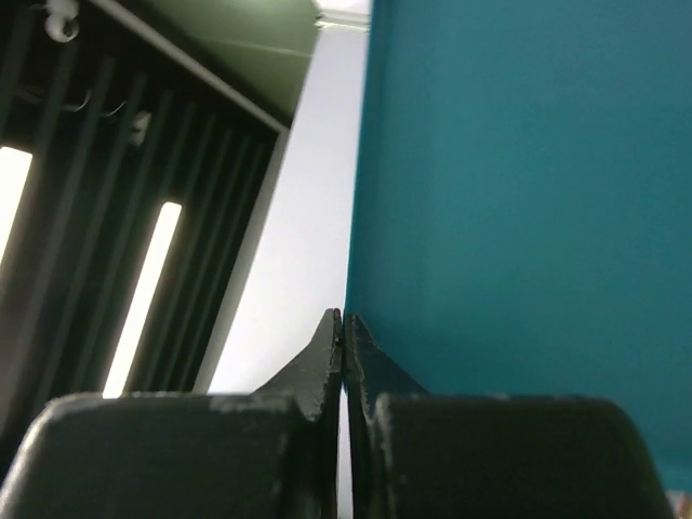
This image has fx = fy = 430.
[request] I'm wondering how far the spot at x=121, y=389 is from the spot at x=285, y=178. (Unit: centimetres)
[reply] Roughly 206.2 cm.
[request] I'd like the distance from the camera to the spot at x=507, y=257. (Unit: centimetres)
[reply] About 14.2 cm from the camera.
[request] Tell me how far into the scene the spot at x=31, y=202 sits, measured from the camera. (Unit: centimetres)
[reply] About 164.4 cm.
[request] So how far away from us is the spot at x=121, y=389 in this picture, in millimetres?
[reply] I'd say 2373 mm.
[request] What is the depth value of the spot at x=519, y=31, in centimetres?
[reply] Its depth is about 15.2 cm.
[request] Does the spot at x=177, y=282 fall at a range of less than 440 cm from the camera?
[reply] yes
